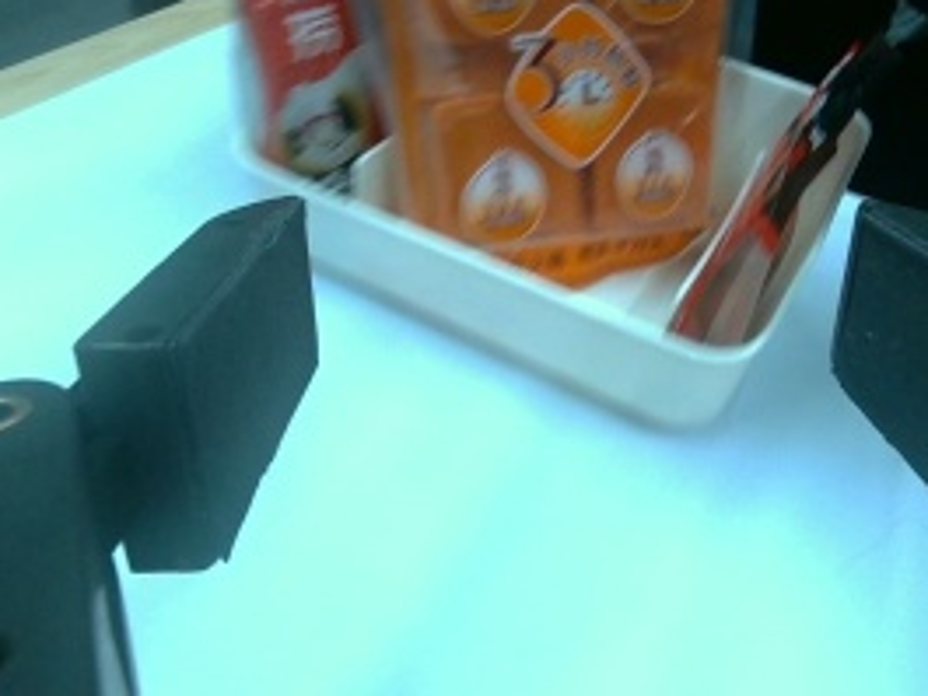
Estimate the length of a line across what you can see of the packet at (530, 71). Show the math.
Real size ≈ 13.3 cm
Opposite edges: (390, 71), (716, 71)
Apparent size = 716 - 390 = 326 px
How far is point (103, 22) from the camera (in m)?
1.81
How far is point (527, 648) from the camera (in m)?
0.23
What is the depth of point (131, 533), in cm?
7.5
